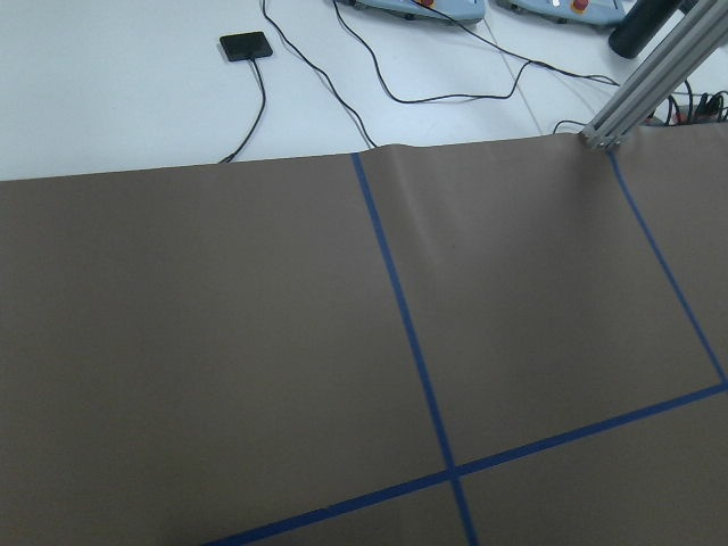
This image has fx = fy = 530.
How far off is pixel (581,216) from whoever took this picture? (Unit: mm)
roughly 733 millimetres
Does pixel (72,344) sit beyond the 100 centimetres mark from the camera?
no
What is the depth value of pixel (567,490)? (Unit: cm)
roughly 56.0 centimetres
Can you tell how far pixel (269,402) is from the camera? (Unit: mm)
roughly 521 millimetres
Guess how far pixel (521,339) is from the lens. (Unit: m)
roughly 0.625 metres
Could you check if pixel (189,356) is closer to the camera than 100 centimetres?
yes
